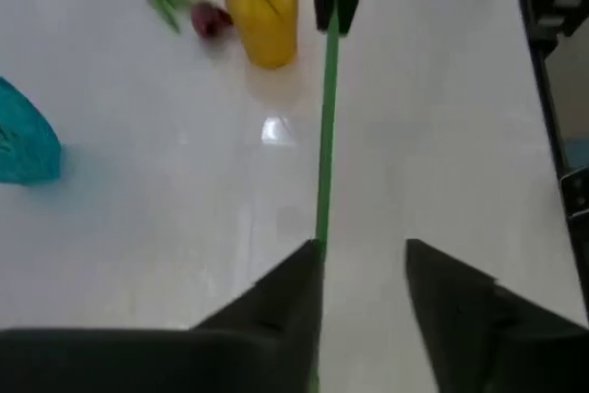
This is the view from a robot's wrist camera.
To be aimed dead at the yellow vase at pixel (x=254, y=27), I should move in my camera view up.
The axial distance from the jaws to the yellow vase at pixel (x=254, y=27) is 0.293 m.
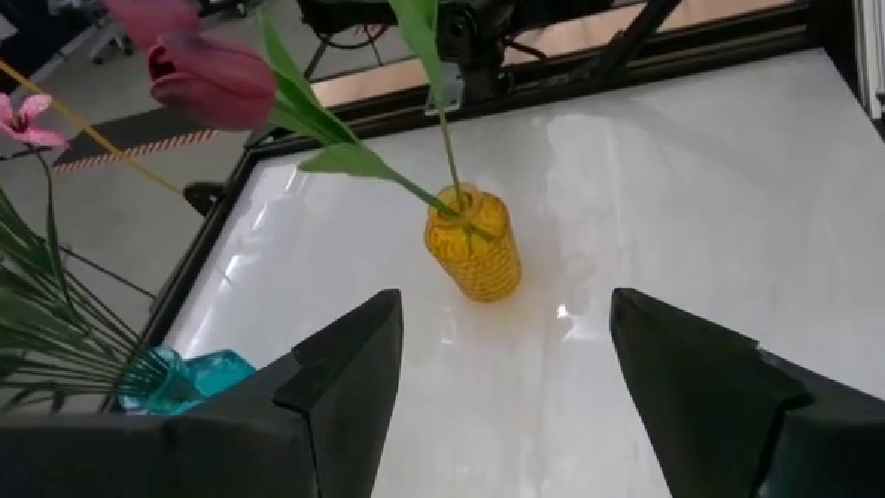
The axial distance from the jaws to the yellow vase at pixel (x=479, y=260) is 0.257 m.
